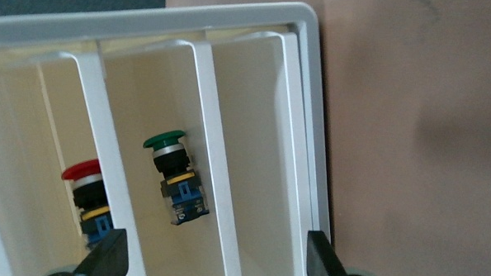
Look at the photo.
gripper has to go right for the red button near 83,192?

no

